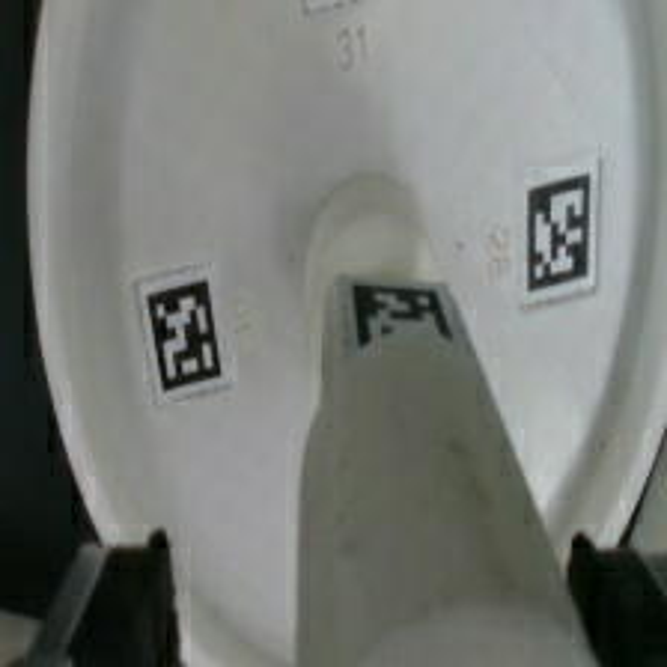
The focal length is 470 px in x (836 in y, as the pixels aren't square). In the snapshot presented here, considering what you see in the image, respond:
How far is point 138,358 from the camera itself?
6.21 inches

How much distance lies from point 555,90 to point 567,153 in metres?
0.012

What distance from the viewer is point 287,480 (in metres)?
0.170

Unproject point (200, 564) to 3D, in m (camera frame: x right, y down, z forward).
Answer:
(-0.050, 0.049, 0.173)

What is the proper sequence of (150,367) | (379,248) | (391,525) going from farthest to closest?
1. (150,367)
2. (379,248)
3. (391,525)

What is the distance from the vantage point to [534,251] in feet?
0.512

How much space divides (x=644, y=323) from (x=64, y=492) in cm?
20.9

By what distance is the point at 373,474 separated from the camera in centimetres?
7.0

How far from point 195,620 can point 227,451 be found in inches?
1.48

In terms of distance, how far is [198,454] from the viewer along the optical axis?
6.55 inches

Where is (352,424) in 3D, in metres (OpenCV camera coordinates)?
(0.002, 0.009, 0.079)

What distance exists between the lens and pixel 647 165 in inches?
5.93

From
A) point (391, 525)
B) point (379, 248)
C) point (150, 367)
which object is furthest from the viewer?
point (150, 367)

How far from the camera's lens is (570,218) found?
0.154m

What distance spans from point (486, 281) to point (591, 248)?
0.035m

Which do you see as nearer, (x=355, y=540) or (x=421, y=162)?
(x=355, y=540)

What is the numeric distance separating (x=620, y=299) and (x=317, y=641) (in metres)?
0.142

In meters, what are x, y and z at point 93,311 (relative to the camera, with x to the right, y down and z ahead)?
(-0.078, -0.003, 0.151)

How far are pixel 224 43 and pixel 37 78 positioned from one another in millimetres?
51

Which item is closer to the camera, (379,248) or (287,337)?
(379,248)

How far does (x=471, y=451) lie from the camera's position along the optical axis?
0.232 feet

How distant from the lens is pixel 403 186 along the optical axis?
0.150 m

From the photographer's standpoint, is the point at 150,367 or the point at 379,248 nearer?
the point at 379,248
